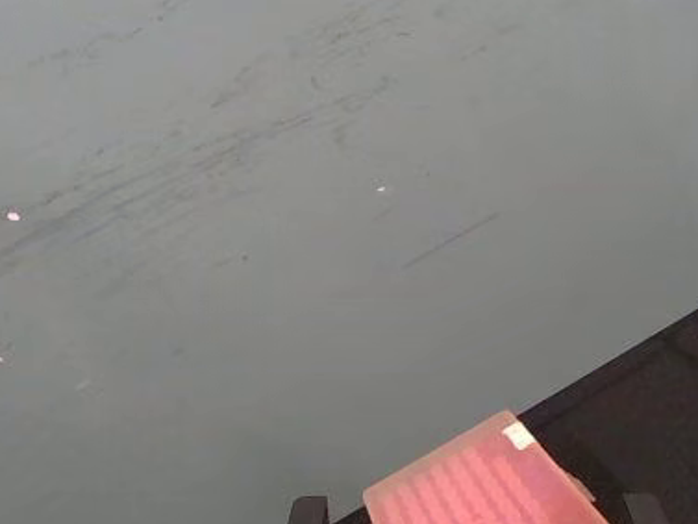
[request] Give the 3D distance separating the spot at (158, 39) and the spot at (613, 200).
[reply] 50.9 centimeters.
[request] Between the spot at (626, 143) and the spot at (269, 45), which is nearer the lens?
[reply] The spot at (269, 45).
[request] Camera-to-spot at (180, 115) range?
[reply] 68.6 centimeters.
